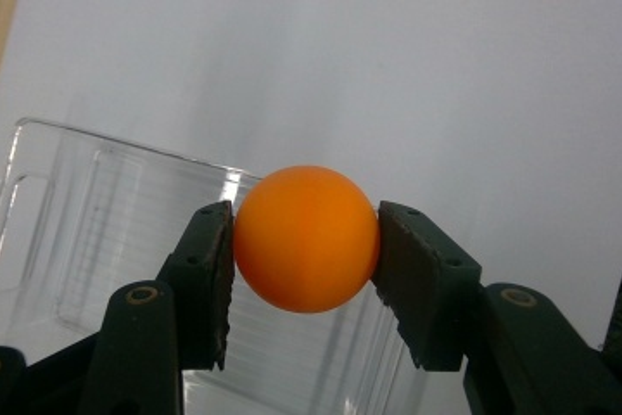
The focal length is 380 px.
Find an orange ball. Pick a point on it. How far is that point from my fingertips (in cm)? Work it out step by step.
Where the fingertips would meet: pixel (305, 232), depth: about 11.4 cm
Orange ball: pixel (306, 230), depth: about 8.1 cm
Forward = object depth - fingertip depth = 8.1 - 11.4 = -3.3 cm
Right of the fingertips: about -0.2 cm
Down from the fingertips: about -0.2 cm
Distance = sqrt(forward^2 + right^2 + down^2) = sqrt((-3.3)^2 + (-0.2)^2 + (-0.2)^2) = 3.3 cm
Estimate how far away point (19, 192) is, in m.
0.343
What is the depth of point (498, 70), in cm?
25.1
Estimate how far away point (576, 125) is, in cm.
23.9
